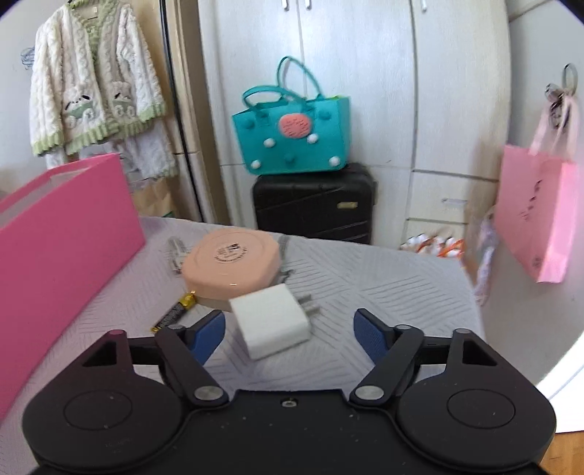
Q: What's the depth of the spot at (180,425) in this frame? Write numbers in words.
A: four centimetres
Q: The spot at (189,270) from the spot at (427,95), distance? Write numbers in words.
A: eighty-eight centimetres
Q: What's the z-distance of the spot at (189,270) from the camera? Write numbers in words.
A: twenty centimetres
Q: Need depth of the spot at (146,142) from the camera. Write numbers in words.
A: one hundred five centimetres
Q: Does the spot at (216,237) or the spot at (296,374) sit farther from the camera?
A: the spot at (216,237)
